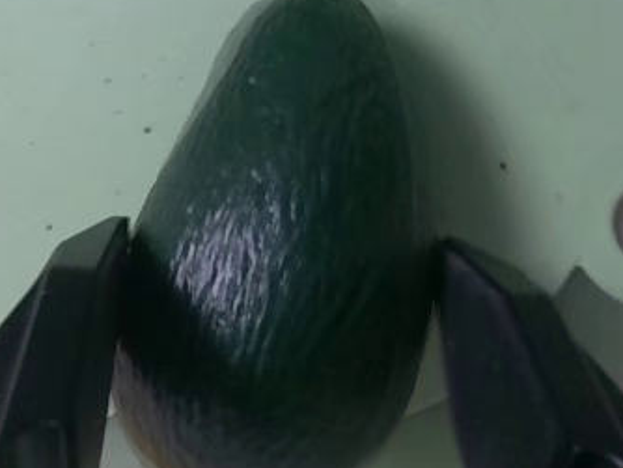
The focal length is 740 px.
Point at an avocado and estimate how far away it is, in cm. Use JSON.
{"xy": [276, 293], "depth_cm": 10.1}
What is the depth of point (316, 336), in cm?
10.1
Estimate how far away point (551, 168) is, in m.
0.140
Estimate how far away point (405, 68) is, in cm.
14.7
